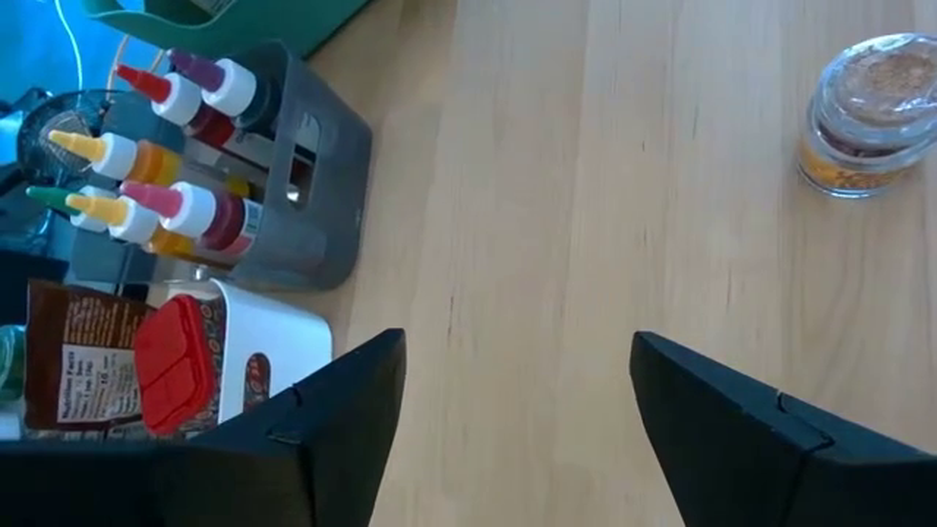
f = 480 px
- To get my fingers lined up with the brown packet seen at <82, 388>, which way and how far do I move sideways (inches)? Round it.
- Left: 9 inches
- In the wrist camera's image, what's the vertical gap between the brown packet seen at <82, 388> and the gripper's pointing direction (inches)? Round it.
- Down: 4 inches
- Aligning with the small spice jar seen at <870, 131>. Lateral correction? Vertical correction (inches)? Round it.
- Right: 5 inches, up: 2 inches
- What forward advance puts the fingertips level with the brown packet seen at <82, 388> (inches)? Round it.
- Around 4 inches
